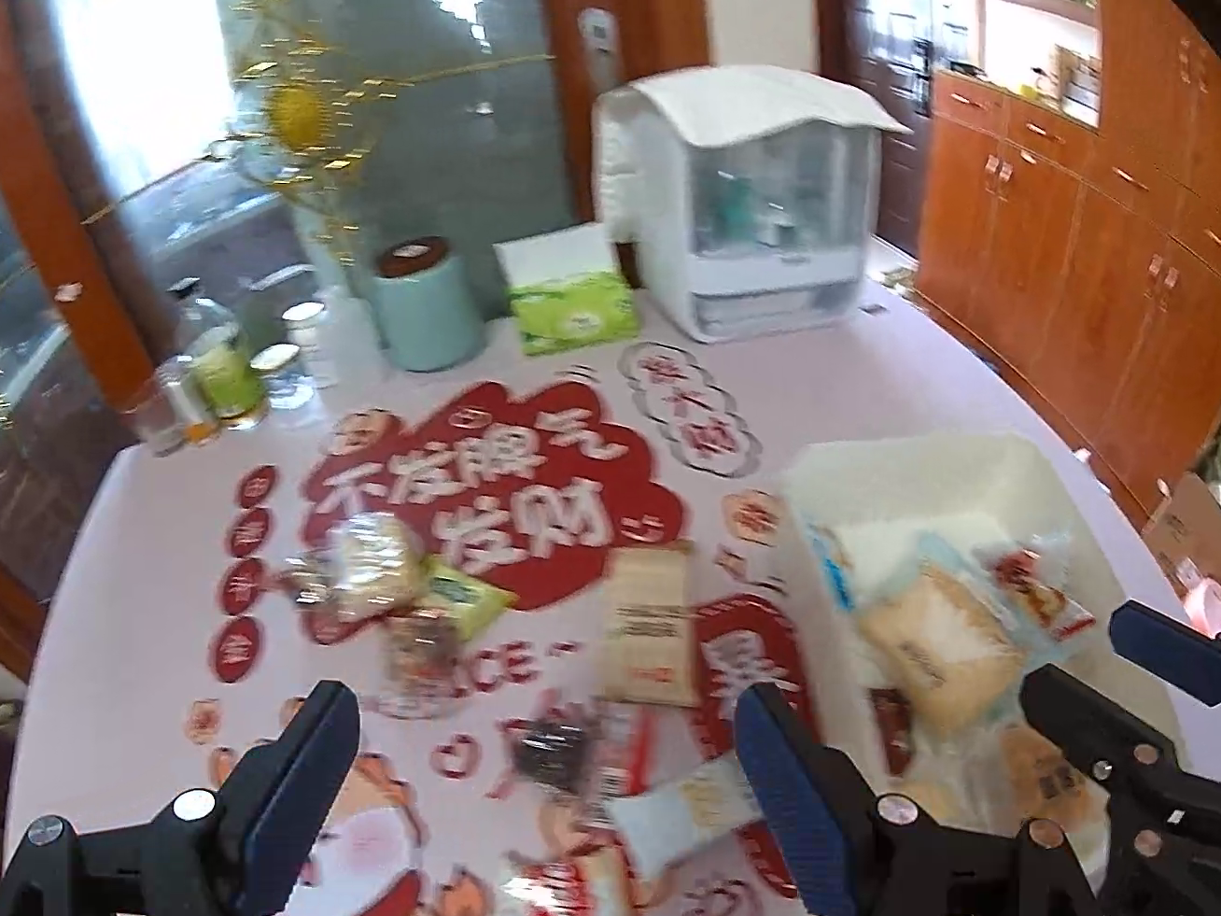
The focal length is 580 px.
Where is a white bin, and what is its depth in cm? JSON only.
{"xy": [1030, 468], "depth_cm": 32.8}
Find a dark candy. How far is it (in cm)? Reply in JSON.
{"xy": [554, 753], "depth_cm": 33.5}
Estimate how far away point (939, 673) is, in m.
0.28
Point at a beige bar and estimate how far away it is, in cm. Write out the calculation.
Position in the image: (644, 622)
Opposite edges: (605, 629), (693, 625)
Apparent size = √((693 − 605)² + (629 − 625)²) = 88 px
Real size ≈ 5.8 cm
Depth = focal length × real size ÷ apparent size = 580 × 5.8 ÷ 88 = 38.2 cm
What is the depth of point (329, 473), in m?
0.54
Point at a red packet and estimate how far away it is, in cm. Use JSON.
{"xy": [572, 911], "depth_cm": 26.2}
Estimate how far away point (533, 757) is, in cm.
33.5
